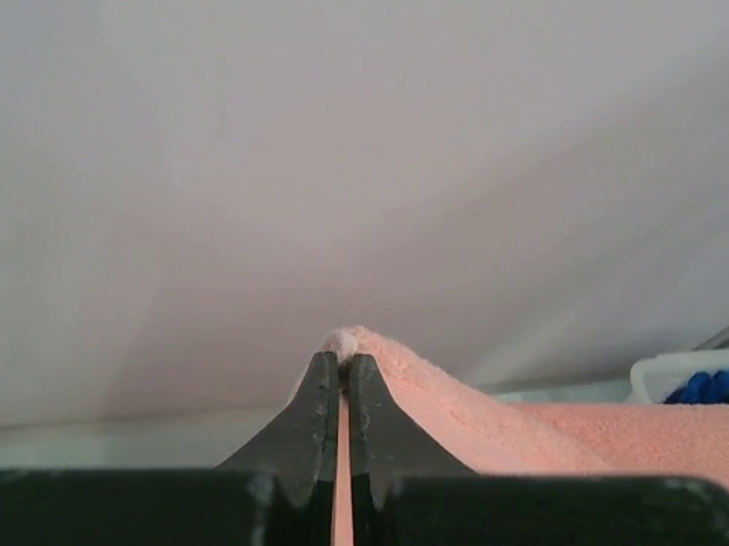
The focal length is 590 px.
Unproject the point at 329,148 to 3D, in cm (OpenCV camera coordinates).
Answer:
(-1.5, -5.4, 26.1)

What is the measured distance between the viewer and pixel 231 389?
418mm

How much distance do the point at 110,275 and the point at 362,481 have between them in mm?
243

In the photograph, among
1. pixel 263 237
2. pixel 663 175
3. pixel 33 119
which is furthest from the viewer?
pixel 663 175

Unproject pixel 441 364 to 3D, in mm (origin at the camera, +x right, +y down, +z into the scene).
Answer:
(67, 80, 510)

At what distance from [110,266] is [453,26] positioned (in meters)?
0.184

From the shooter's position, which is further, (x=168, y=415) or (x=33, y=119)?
(x=168, y=415)

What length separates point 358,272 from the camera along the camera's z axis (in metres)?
0.351

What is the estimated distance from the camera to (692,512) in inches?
1.30

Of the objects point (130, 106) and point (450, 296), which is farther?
point (450, 296)

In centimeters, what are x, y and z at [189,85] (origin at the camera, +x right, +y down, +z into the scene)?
(-6.3, -6.7, 21.2)

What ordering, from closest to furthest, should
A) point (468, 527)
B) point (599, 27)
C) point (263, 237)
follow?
point (468, 527)
point (599, 27)
point (263, 237)

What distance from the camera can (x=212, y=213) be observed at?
0.270 meters

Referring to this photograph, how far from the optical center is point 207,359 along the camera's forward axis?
1.227ft

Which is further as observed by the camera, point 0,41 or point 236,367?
point 236,367

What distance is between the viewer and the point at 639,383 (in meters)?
0.526

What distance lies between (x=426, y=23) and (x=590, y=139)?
0.138 meters

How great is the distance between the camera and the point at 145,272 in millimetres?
287

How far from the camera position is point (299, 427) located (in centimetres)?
9.5

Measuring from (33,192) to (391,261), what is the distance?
0.194m

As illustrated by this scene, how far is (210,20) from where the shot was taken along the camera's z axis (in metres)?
0.195

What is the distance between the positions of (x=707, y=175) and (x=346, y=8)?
29.8cm
